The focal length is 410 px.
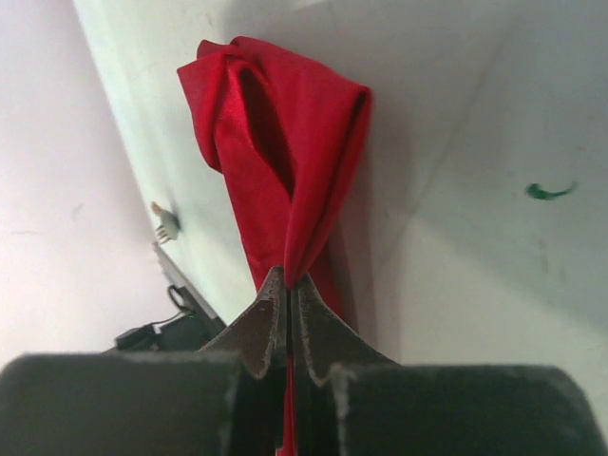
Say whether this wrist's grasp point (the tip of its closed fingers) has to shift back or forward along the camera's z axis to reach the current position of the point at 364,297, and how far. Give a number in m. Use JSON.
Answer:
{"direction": "forward", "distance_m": 0.051}

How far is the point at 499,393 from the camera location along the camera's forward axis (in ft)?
0.105

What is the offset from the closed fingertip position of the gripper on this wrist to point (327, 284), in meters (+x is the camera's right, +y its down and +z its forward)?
(0.017, 0.012, 0.064)

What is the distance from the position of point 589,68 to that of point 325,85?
0.253 ft

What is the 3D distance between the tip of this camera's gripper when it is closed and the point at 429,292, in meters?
0.054

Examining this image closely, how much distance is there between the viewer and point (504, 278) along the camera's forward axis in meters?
0.124

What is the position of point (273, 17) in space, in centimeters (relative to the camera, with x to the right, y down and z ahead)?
(-1.4, -9.2, 17.8)

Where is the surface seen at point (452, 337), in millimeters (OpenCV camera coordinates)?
(56, 41, 155)

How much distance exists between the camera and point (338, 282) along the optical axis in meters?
0.216

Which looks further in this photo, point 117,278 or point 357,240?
point 117,278

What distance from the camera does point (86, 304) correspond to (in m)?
0.837

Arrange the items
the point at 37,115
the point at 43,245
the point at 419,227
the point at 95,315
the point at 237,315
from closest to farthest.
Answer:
the point at 419,227
the point at 237,315
the point at 37,115
the point at 43,245
the point at 95,315

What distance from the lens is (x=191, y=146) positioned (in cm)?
35.9

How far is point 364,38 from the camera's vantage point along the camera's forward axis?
0.137m

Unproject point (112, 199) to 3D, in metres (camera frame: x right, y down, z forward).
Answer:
(-0.385, -0.056, 0.812)

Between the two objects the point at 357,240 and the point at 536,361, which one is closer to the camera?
the point at 536,361

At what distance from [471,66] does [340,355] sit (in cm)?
8.3

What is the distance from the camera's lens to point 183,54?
28.9cm

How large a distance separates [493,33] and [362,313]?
14.1 cm

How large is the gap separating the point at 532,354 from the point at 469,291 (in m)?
0.026

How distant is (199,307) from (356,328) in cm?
44.4

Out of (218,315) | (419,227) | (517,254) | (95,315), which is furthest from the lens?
(95,315)

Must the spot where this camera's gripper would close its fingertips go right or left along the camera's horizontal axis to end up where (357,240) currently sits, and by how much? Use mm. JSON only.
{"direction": "right", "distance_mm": 29}

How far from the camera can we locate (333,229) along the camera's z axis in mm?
201

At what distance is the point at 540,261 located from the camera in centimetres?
11.2

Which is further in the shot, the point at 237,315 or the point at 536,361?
the point at 237,315

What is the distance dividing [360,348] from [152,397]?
0.180ft
